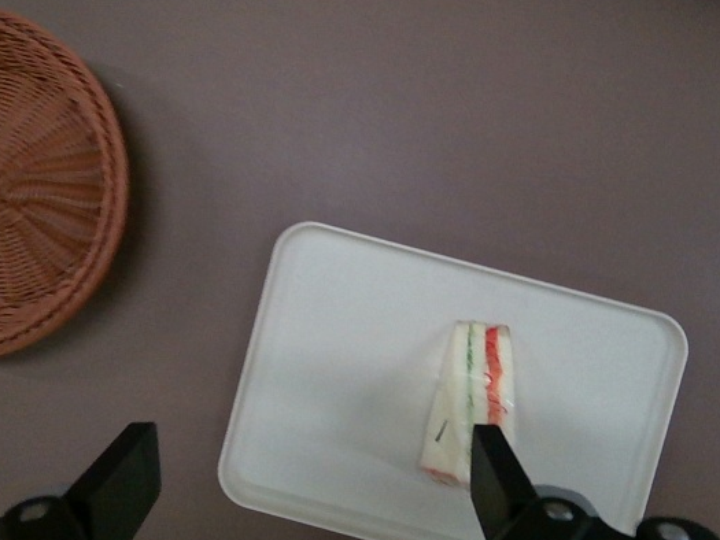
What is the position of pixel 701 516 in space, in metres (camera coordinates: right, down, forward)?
(0.305, 0.220, 0.476)

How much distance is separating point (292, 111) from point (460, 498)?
0.381 meters

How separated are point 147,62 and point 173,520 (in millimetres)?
422

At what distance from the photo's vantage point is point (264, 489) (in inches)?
19.15

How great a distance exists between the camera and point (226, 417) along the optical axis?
488 mm

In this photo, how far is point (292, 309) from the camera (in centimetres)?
48.2

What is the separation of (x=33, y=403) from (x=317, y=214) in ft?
1.039

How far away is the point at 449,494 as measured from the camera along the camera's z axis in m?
0.482

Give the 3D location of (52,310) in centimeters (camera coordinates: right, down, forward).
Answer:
(-25.1, 3.3, 43.3)

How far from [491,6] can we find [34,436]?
0.576m

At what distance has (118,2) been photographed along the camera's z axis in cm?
48.3

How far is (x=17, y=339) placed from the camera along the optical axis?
435 millimetres

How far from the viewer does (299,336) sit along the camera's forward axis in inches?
19.02

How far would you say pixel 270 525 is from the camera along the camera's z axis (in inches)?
19.24

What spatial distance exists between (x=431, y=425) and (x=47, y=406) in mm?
354

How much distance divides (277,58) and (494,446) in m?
0.436

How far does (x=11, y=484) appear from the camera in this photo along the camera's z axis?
1.619 feet

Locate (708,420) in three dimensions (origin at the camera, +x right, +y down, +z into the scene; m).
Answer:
(0.311, 0.134, 0.475)
